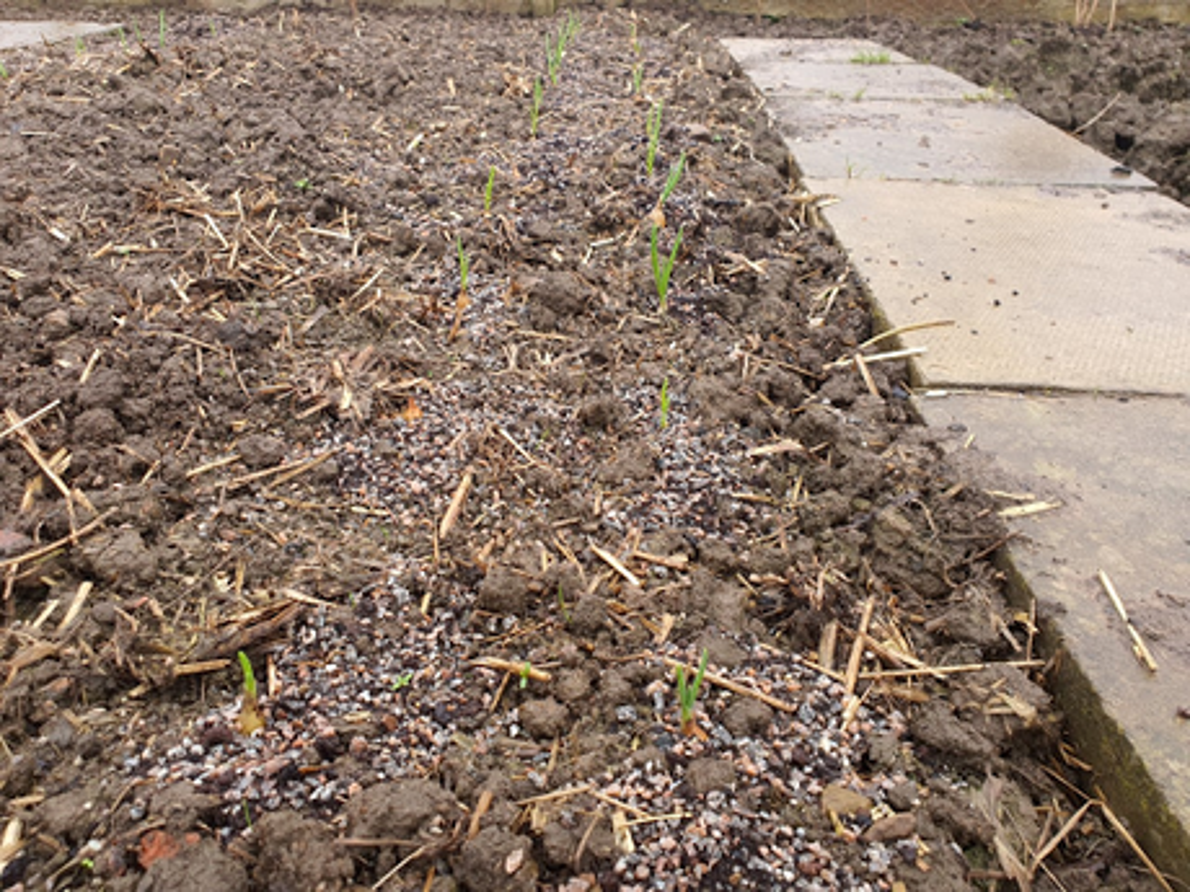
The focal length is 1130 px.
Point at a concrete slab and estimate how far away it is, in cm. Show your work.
Location: (937, 143)
Opposite edges: (777, 125), (1152, 182)
Apparent size = sqrt((1152 - 777)^2 + (182 - 125)^2) = 379 px
Physical size: about 54.6 cm
Distance = focal length * physical size / apparent size = 1130 * 54.6 / 379 = 162.8 cm
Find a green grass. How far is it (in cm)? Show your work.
Location: (663, 267)
Opposite edges: (655, 228), (663, 311)
Apparent size = sqrt((663 - 655)^2 + (311 - 228)^2) = 83 px
Physical size: about 9.2 cm
Distance = focal length * physical size / apparent size = 1130 * 9.2 / 83 = 125.3 cm
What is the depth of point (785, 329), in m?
1.20
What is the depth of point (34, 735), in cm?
79.1
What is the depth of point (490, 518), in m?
0.96
